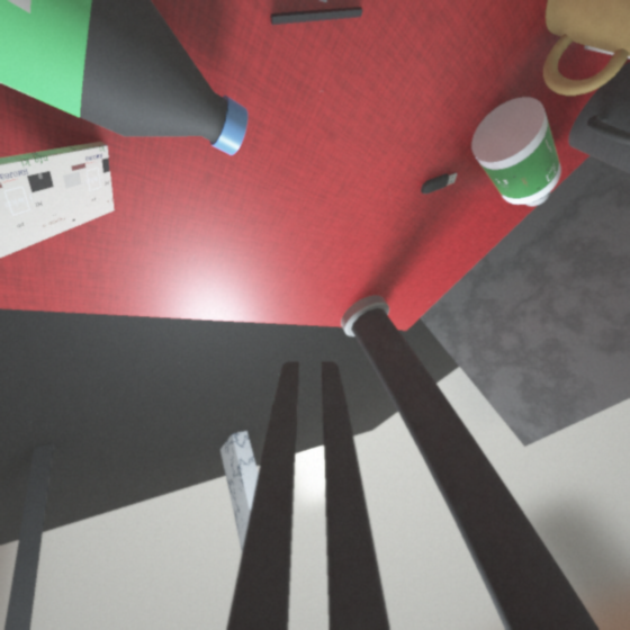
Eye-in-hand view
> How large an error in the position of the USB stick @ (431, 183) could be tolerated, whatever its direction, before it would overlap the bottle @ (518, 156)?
about 24mm
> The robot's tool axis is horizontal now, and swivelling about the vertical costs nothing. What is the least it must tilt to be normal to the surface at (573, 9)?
about 4 deg
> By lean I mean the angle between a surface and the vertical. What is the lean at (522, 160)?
about 70 deg
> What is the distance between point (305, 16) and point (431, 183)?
about 208mm
